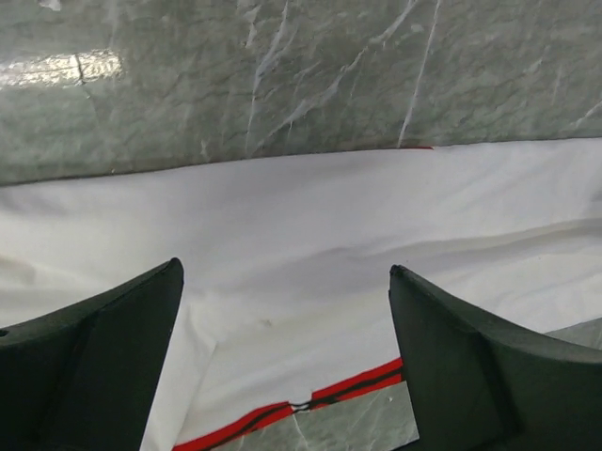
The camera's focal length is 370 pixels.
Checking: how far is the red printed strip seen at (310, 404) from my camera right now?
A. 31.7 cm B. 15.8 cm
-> A
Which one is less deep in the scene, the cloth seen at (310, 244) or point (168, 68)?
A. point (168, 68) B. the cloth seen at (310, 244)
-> A
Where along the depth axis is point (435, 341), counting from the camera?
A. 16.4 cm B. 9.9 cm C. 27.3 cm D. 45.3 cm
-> B
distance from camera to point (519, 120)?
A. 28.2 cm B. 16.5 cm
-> A
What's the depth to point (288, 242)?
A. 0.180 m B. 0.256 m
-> B
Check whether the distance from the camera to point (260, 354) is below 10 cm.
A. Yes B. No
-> B
